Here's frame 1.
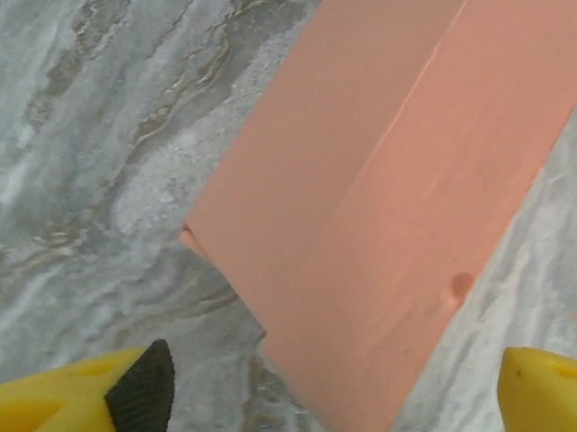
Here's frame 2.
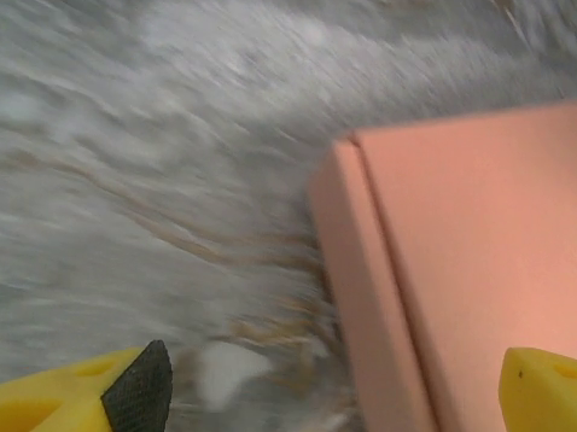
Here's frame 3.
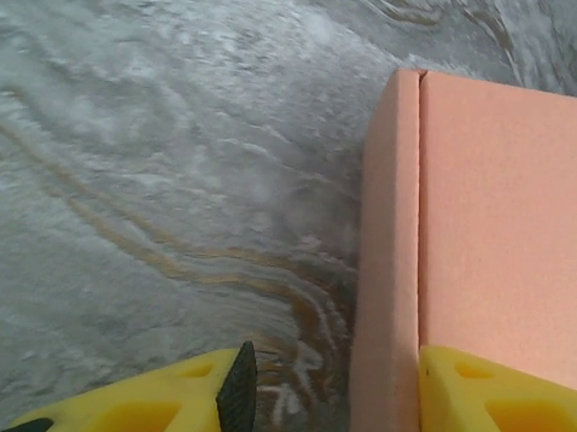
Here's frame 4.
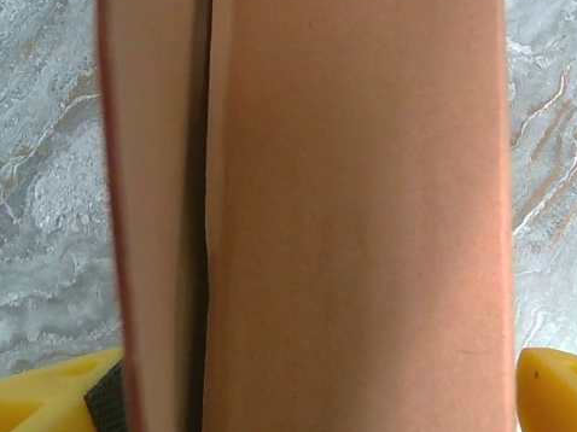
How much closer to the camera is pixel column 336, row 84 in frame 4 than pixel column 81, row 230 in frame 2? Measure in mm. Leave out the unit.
82
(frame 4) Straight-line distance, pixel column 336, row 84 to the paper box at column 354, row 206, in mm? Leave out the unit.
18
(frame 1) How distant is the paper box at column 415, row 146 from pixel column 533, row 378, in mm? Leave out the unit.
54
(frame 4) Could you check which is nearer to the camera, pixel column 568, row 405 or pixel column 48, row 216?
pixel column 568, row 405
